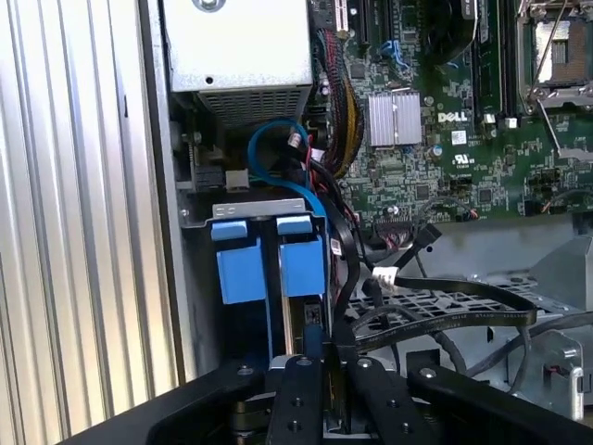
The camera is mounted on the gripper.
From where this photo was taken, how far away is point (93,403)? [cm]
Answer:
32.7 cm
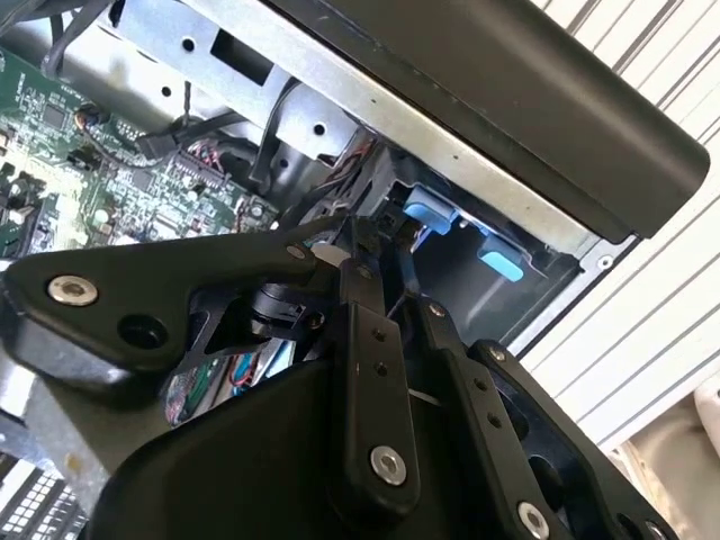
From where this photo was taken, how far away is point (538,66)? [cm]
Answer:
11.7 cm
